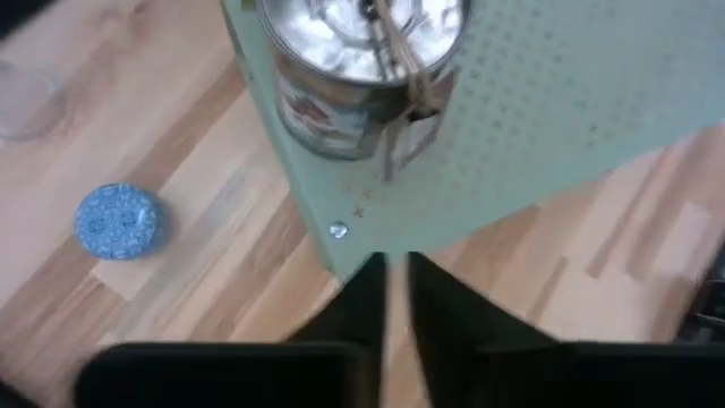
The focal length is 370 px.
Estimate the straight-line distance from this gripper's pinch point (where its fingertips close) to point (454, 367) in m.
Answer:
0.045

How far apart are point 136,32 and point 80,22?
52 mm

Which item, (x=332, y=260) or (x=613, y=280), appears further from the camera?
(x=613, y=280)

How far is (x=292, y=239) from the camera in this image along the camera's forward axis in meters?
0.349

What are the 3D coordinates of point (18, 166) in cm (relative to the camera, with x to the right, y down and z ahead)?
(-31.6, -3.8, 33.1)

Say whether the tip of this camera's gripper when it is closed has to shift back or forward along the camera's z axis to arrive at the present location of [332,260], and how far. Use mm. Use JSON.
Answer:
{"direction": "forward", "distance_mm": 99}

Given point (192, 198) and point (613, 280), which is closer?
point (192, 198)

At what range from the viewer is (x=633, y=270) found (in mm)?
391

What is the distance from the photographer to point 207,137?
356mm

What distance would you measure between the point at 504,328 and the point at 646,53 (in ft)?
0.941

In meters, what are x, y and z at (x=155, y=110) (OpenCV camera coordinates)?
(-0.203, -0.094, 0.353)

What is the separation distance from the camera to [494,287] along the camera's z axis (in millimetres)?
368

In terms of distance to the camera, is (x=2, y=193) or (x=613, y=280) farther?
(x=613, y=280)

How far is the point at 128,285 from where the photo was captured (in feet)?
1.068

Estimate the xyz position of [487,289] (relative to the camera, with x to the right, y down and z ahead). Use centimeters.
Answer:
(12.3, 8.2, 36.7)

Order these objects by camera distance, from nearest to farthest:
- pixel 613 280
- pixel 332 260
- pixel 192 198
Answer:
pixel 332 260 → pixel 192 198 → pixel 613 280

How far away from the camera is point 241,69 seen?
367 millimetres

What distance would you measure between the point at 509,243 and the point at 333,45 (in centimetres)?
30.8

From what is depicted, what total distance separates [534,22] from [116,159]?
37.1cm

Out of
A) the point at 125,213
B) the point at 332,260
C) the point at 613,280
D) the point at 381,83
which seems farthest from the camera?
the point at 613,280

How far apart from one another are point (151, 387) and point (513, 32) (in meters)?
0.274

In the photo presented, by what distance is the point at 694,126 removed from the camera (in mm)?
252

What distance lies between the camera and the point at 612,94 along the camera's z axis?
0.804 feet

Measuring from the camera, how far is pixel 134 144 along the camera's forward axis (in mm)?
346

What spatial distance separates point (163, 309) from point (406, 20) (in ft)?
1.042

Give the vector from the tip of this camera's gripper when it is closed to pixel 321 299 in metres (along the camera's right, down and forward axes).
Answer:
(-0.051, 0.068, 0.235)

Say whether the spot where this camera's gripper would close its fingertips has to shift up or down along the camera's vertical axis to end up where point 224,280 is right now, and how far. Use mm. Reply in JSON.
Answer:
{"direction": "down", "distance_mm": 48}
